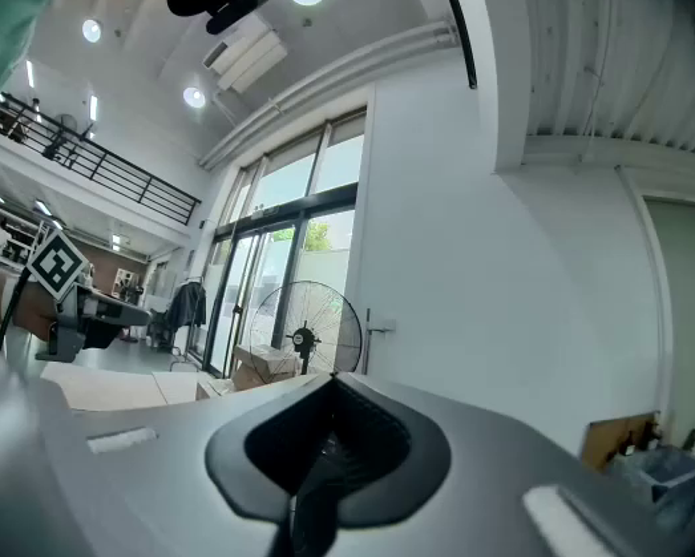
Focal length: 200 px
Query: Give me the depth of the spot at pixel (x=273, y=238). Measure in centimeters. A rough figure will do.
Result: 269 cm.
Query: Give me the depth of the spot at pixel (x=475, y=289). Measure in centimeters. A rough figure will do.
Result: 114 cm.
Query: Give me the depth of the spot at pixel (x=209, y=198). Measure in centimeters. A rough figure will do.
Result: 381 cm.
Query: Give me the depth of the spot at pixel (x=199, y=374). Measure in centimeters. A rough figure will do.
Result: 236 cm.
